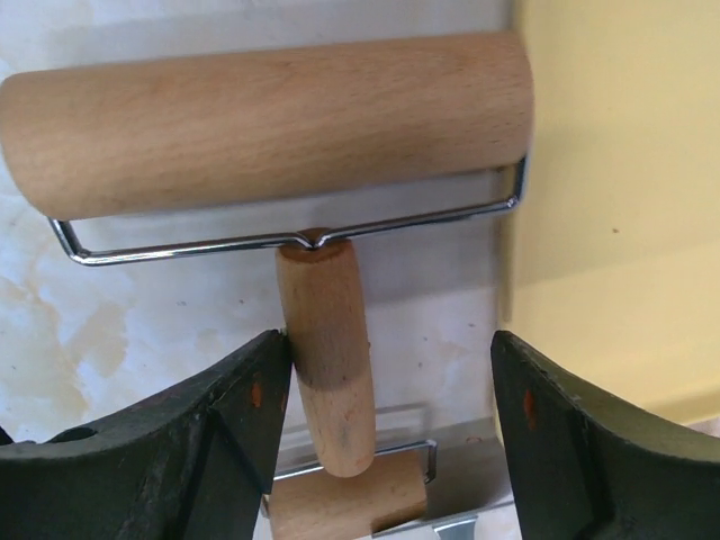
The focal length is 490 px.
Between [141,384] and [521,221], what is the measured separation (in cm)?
13.6

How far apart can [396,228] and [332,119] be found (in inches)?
2.04

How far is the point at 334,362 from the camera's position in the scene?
14.4cm

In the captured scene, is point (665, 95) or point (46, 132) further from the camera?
point (665, 95)

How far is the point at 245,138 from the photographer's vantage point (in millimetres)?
103

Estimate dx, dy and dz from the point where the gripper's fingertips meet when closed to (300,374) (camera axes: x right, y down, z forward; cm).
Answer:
(-2.7, 1.0, 0.2)

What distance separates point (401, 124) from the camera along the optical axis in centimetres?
10.6

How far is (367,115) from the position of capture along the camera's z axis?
10.5cm

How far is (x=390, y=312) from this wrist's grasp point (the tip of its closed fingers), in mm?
21

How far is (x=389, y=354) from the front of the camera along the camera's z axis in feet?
0.586

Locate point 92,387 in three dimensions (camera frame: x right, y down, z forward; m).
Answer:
(-0.087, 0.038, 0.165)

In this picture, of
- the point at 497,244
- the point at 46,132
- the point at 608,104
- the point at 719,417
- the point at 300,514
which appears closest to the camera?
the point at 46,132

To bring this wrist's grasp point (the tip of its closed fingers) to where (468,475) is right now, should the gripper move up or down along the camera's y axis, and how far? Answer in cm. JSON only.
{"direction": "down", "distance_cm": 7.8}

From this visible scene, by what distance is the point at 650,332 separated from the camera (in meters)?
0.192

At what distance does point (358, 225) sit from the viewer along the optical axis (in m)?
0.147

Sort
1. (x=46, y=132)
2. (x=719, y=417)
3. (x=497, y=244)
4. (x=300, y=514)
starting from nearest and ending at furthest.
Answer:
(x=46, y=132) → (x=497, y=244) → (x=300, y=514) → (x=719, y=417)

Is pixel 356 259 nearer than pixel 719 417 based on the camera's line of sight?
Yes

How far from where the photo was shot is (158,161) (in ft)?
0.340

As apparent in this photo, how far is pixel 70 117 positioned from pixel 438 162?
77 mm

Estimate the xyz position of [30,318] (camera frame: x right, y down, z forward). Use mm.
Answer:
(-95, 14, 148)

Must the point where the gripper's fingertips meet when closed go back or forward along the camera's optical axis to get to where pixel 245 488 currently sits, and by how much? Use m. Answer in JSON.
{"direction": "back", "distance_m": 0.037}

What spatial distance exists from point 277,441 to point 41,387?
8.1cm

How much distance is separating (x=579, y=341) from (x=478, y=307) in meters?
0.050

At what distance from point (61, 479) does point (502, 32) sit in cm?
11.7

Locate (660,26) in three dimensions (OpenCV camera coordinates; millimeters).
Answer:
(82, -66, 125)

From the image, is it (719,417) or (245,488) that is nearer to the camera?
(245,488)

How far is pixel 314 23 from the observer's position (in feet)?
0.381
